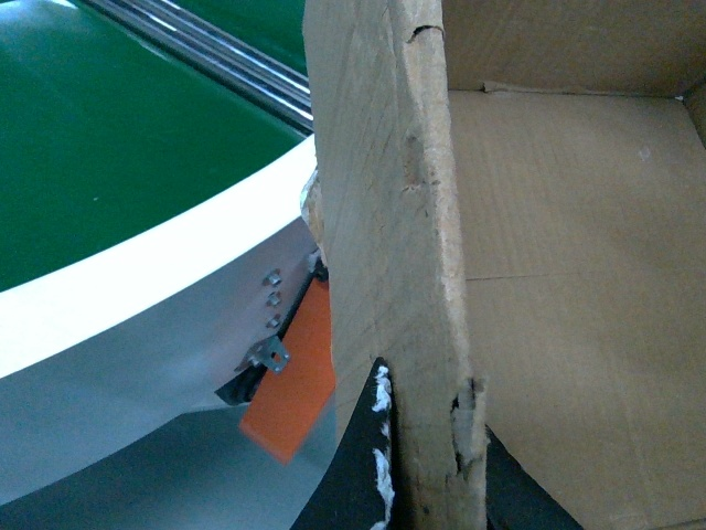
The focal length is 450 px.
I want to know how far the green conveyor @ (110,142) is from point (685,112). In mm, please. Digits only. 539
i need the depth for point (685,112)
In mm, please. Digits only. 354
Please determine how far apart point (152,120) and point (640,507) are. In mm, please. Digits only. 547
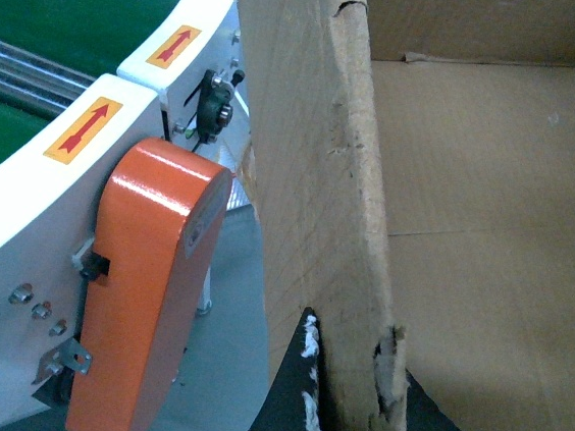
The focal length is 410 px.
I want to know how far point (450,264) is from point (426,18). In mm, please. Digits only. 169
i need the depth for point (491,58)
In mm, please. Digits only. 329
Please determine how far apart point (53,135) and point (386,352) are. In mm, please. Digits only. 375
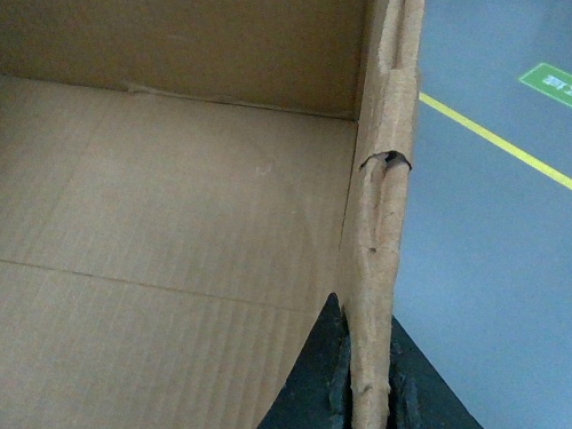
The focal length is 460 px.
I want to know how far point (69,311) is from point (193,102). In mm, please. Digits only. 164
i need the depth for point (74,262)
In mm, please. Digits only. 277
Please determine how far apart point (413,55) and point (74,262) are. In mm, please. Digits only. 241
